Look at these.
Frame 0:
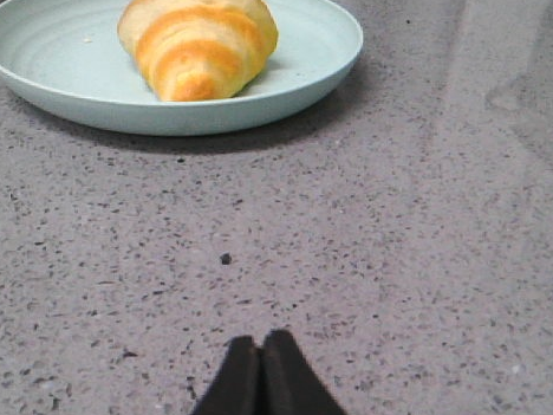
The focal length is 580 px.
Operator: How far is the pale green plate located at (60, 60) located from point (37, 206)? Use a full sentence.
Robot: Point (37, 206) lies at a distance from the pale green plate located at (60, 60) of about 13 cm.
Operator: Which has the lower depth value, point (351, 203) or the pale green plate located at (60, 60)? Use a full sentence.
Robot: Of point (351, 203) and the pale green plate located at (60, 60), the camera is closer to point (351, 203).
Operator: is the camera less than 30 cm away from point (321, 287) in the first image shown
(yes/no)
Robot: yes
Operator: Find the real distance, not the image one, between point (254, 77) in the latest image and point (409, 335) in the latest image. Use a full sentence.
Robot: In the real scene, point (254, 77) in the latest image and point (409, 335) in the latest image are separated by 19 cm, point to point.
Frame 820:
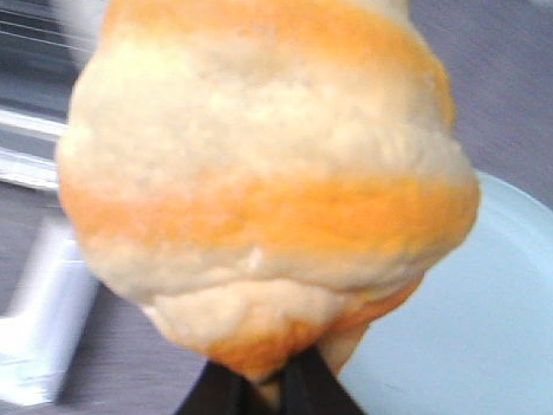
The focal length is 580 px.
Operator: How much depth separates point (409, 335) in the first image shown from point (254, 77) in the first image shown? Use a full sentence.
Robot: How much farther point (254, 77) in the first image shown is than point (409, 335) in the first image shown from the camera: 14 cm.
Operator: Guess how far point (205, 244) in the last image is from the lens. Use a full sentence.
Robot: The camera is separated from point (205, 244) in the last image by 9 cm.
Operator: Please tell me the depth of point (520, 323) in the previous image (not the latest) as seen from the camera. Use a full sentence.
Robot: The z-distance from the camera to point (520, 323) in the previous image (not the latest) is 18 cm.
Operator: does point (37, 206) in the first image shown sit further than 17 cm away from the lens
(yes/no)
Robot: yes
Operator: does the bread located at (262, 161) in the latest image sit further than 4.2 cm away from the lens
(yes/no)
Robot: yes
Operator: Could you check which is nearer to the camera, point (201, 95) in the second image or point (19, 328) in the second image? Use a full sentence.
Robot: Of point (201, 95) in the second image and point (19, 328) in the second image, the lower depth value goes to point (201, 95) in the second image.
